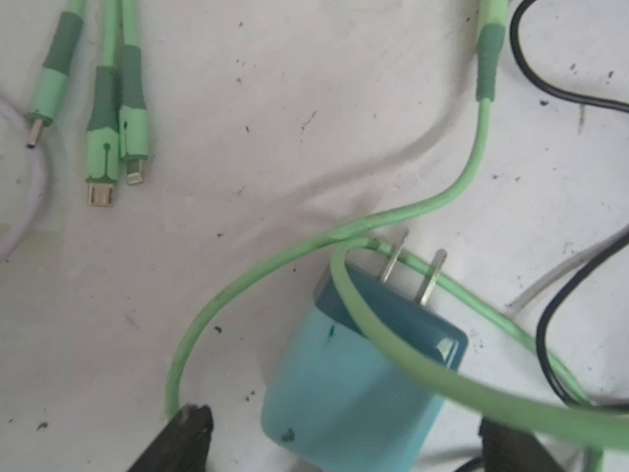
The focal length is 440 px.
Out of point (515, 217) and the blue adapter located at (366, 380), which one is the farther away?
point (515, 217)
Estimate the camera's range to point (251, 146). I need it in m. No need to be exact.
~0.14 m
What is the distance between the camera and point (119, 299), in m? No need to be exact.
~0.14 m
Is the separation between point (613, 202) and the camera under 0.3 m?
yes
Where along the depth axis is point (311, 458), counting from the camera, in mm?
~115 mm
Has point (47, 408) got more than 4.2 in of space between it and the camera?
yes
